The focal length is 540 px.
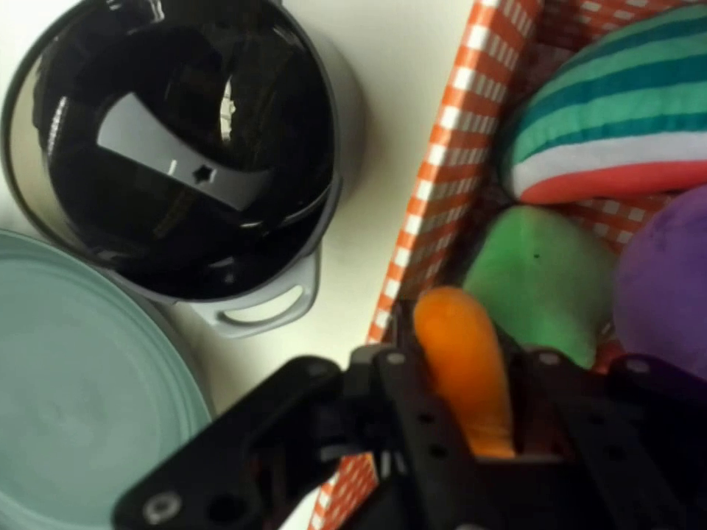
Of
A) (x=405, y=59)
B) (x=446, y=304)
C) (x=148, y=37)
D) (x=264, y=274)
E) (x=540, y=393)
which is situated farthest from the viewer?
(x=405, y=59)

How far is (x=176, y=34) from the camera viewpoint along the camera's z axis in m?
0.177

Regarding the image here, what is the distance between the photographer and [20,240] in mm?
271

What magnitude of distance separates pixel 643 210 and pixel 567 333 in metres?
0.082

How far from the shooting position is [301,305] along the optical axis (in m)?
0.209

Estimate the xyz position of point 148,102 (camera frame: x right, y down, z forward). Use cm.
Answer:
(-6.8, -5.4, 17.8)

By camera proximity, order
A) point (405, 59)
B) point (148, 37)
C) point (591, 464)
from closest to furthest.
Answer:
point (591, 464)
point (148, 37)
point (405, 59)

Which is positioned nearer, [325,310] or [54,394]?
[325,310]

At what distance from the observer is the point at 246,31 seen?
0.180 m

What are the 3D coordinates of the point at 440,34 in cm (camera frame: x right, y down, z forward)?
(3.8, -10.2, 24.0)

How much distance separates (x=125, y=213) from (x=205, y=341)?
136mm

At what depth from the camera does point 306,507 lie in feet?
1.077

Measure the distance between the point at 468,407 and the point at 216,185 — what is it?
11.3 cm

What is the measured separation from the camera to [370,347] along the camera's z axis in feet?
0.447

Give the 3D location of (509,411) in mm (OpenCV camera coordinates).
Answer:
(36, 33, 124)

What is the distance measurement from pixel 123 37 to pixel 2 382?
25.9 centimetres

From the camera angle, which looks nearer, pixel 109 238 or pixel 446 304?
pixel 446 304

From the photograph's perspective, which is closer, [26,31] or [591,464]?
[591,464]

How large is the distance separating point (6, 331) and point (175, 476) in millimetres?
289

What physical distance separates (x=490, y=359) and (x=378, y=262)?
151 millimetres

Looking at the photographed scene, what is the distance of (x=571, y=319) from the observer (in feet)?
0.611

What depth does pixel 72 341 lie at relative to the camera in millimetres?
311

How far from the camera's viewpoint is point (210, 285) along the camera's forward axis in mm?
204
